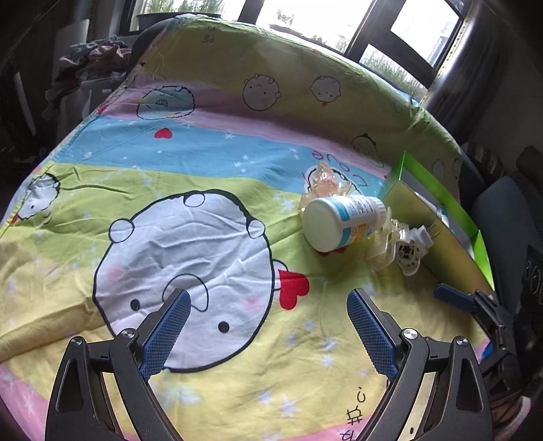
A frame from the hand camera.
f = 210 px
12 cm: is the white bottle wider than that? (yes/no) no
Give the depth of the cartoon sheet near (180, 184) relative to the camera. 19.8 cm
